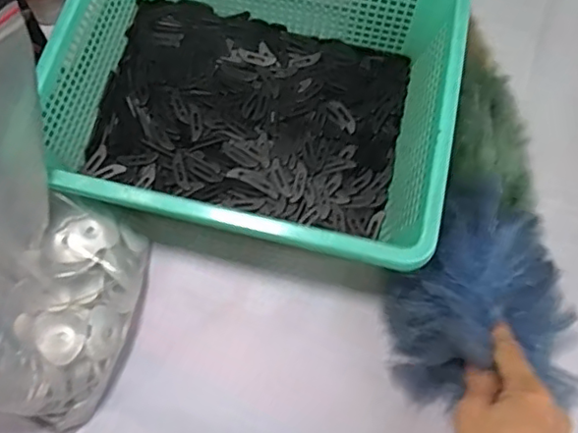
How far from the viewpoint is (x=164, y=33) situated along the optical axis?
51.6cm

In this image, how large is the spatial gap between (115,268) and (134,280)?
0.067 feet

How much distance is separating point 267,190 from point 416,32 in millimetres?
190

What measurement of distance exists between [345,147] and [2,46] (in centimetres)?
27.7

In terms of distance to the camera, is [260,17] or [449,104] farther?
[260,17]

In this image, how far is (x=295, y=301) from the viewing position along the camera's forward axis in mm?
458

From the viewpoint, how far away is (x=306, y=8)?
1.661 feet

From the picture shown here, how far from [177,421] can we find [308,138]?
0.785 ft

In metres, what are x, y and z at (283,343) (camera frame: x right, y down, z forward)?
(-0.005, 0.094, 0.453)

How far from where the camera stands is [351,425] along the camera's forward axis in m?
0.438

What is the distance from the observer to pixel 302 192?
0.478m

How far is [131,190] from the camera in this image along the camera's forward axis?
0.392 meters

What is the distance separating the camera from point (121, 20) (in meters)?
0.503

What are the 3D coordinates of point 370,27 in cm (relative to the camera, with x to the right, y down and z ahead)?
(7.0, -16.3, 50.9)

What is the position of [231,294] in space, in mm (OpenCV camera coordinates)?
(-45, 60, 466)

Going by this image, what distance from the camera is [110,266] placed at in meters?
0.417

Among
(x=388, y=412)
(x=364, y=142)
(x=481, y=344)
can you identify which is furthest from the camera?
(x=364, y=142)

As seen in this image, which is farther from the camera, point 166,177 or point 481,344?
point 166,177

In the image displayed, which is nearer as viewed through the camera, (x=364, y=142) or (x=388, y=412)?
(x=388, y=412)

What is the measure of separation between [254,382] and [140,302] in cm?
10.6

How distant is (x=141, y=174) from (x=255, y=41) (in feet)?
0.509

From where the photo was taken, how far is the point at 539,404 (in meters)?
0.369

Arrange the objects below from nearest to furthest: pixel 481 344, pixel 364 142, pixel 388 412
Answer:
pixel 481 344 → pixel 388 412 → pixel 364 142
